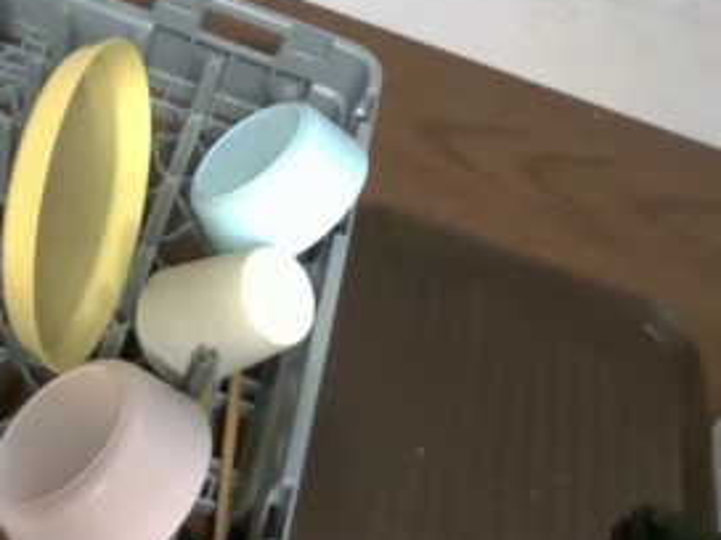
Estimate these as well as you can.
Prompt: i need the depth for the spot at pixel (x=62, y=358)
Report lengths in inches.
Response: Estimated at 18.1in.

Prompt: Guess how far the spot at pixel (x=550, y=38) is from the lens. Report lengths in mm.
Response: 773mm, roughly.

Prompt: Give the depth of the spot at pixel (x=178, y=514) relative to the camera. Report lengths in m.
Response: Close to 0.399m.

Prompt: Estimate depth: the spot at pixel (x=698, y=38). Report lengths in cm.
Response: It's 76.0cm away.

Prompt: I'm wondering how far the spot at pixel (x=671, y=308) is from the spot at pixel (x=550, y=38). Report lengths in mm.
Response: Straight line: 246mm.

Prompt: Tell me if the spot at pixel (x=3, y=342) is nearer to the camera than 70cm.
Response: yep

